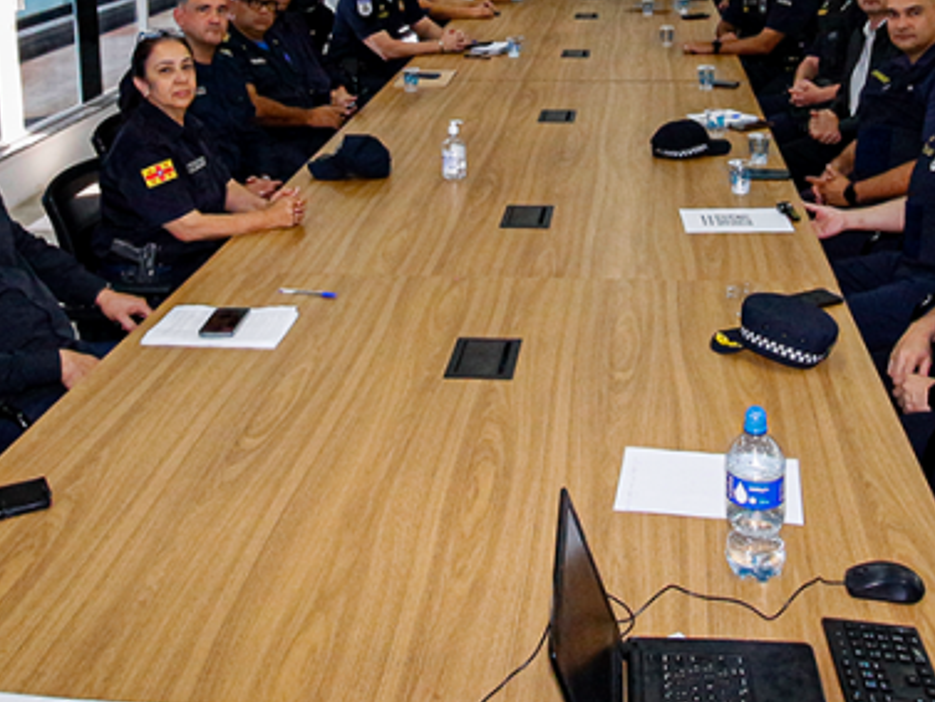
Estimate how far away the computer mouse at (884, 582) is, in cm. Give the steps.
Edge pixels: (843, 575), (925, 587)
Real span ≈ 11.5 cm
Span in pixels = √((925 - 843)² + (587 - 575)²) = 83 px
Focal length ≈ 1560 px
Distance from the camera = focal length · real span / span in pixels = 1560 · 11.5 / 83 = 216.1 cm
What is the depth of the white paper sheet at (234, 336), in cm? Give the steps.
Edge pixels: (151, 328), (291, 327)
Real span ≈ 31.3 cm
Span in pixels = √((291 - 151)² + (328 - 327)²) = 140 px
Distance from the camera = focal length · real span / span in pixels = 1560 · 31.3 / 140 = 348.8 cm
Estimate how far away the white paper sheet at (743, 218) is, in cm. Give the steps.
Edge pixels: (681, 222), (791, 219)
Real span ≈ 31.2 cm
Span in pixels = √((791 - 681)² + (222 - 219)²) = 110 px
Distance from the camera = focal length · real span / span in pixels = 1560 · 31.2 / 110 = 442.5 cm
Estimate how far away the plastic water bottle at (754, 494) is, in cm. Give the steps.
Edge pixels: (757, 405), (756, 582)
Real span ≈ 26.8 cm
Span in pixels = √((757 - 756)² + (582 - 405)²) = 177 px
Distance from the camera = focal length · real span / span in pixels = 1560 · 26.8 / 177 = 236.2 cm
